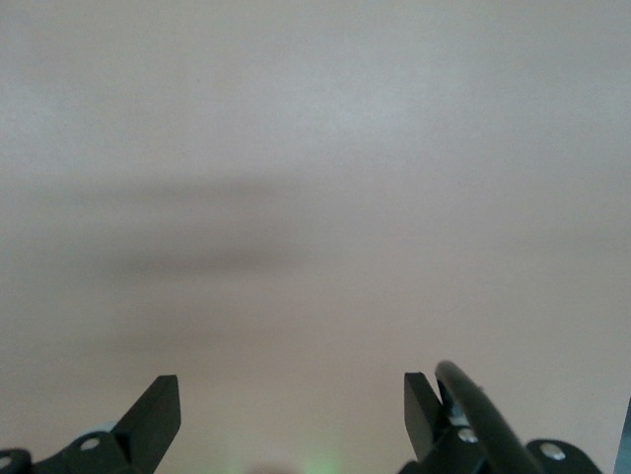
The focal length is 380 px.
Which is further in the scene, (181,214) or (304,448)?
(304,448)

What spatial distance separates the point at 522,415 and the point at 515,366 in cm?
10.5

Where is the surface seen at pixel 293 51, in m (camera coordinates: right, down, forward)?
(-0.033, -0.252, 0.513)

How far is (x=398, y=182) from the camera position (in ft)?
1.860

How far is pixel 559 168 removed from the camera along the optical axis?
22.75 inches

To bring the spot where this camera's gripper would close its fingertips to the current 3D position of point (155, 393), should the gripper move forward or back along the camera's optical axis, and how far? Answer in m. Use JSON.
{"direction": "back", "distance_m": 0.034}

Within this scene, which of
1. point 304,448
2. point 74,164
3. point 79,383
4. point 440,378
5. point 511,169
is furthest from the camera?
point 304,448

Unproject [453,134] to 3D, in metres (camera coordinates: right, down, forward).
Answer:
(0.197, -0.151, 0.555)

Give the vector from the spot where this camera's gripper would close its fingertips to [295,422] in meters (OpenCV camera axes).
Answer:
(-0.028, 0.258, 0.495)

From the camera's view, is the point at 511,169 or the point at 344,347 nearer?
the point at 511,169

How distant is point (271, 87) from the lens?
1.713 ft

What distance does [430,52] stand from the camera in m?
0.524

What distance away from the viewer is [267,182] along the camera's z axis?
0.554 m

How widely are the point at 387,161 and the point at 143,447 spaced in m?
0.500

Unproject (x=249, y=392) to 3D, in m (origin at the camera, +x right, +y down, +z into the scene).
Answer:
(-0.114, 0.258, 0.638)

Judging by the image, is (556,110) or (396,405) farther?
(396,405)

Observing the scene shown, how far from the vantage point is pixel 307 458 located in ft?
2.232

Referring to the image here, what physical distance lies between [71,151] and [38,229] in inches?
4.99

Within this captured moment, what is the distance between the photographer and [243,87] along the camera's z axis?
520 mm

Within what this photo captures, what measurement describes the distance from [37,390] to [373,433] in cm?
56.3

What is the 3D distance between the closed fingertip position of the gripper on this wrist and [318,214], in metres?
0.418

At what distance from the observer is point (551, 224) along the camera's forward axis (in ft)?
1.968

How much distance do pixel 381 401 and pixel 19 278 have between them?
606mm

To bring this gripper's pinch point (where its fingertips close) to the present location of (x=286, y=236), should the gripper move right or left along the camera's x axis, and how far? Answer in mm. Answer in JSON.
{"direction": "left", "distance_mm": 36}

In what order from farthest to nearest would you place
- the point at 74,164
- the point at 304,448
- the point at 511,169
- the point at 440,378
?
1. the point at 304,448
2. the point at 511,169
3. the point at 74,164
4. the point at 440,378

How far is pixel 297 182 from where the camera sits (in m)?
0.557

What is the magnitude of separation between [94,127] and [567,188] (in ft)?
2.302
